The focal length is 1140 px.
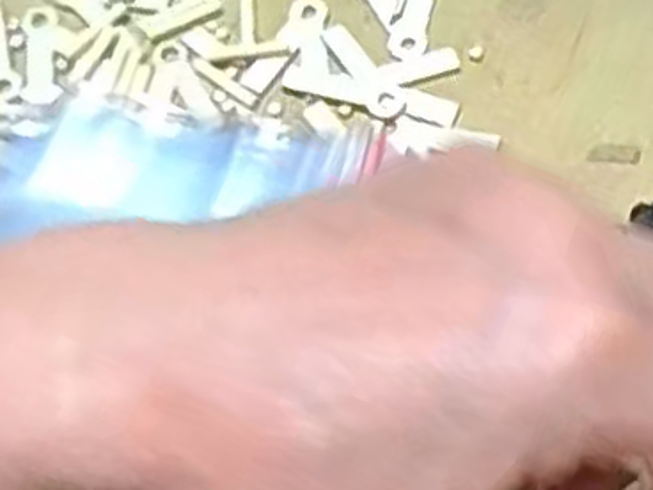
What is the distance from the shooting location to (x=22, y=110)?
42.9 cm

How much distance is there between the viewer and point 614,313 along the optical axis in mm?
181

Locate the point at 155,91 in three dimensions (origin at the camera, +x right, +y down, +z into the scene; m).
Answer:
(-0.060, -0.055, 0.426)

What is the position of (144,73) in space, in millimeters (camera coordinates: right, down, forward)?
(-64, -62, 431)

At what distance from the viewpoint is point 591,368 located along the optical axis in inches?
7.03

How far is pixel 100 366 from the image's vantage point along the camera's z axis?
0.197 meters

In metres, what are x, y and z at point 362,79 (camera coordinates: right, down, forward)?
(0.014, -0.060, 0.416)

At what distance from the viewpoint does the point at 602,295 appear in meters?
0.182

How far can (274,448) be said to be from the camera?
187mm

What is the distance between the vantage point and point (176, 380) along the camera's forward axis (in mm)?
193

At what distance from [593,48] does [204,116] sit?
0.144 meters

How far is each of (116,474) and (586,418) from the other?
7.8 centimetres

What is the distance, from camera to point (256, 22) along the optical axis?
435 mm

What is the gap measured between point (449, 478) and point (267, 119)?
25.0cm

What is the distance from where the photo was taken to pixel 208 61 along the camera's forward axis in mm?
430

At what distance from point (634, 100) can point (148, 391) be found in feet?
0.857

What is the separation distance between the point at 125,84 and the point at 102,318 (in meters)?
0.240
